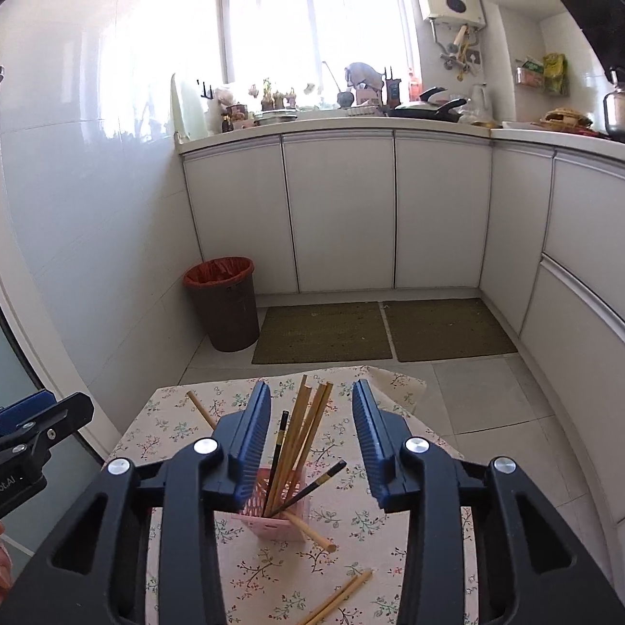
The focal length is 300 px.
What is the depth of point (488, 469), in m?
0.070
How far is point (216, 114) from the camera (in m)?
1.206
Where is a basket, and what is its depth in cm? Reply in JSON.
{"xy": [275, 528], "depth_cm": 27.6}
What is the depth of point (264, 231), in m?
1.120
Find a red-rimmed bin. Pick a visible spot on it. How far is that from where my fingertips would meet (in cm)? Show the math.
Where the fingertips would meet: at (314, 399), depth ≈ 12.9 cm
Red-rimmed bin: at (219, 285), depth ≈ 93.3 cm
Ahead = object depth - fingertip depth = 93.3 - 12.9 = 80.4 cm
Right of the fingertips ≈ -30.2 cm
Down from the fingertips ≈ -14.4 cm
Distance = √(ahead² + right² + down²) = √(80.4² + (-30.2)² + (-14.4)²) = 87.1 cm
